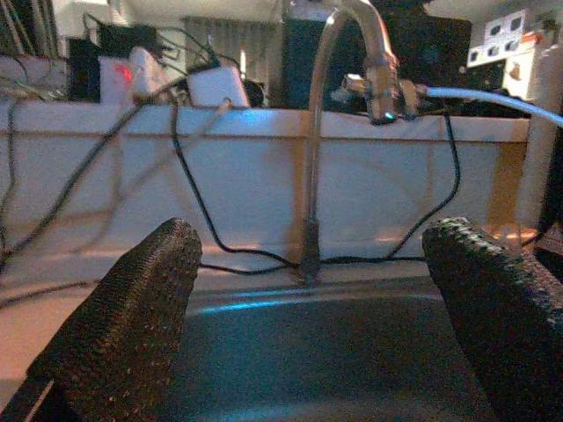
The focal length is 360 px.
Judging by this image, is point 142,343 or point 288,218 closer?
point 142,343

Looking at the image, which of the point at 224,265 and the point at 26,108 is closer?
the point at 26,108

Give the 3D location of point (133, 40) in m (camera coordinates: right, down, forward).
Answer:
(-0.195, -0.221, 0.461)

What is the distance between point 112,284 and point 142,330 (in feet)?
0.04

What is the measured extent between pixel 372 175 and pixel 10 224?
18.88 inches

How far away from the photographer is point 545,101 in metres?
0.46

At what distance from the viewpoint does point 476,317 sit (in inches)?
3.02

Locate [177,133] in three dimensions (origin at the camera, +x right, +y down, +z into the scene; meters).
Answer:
(-0.132, -0.095, 0.442)

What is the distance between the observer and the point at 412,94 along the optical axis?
0.28 metres

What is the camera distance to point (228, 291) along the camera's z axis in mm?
464

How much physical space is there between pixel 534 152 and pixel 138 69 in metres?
0.53

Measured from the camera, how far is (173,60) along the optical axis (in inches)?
19.28

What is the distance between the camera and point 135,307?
6.5 centimetres

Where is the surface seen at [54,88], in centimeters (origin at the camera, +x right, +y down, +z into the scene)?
(-30.8, -16.4, 47.8)

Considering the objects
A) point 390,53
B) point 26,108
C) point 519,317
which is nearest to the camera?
point 519,317

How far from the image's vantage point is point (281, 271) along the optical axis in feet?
1.70

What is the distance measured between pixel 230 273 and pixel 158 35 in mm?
340

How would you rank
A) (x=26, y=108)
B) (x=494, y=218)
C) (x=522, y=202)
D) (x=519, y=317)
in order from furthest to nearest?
(x=494, y=218) → (x=522, y=202) → (x=26, y=108) → (x=519, y=317)

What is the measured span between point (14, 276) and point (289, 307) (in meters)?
0.35

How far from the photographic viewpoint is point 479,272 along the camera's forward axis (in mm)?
76

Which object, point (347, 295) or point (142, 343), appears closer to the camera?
point (142, 343)

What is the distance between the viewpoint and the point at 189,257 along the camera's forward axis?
94 mm

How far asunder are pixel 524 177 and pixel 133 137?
52.5cm
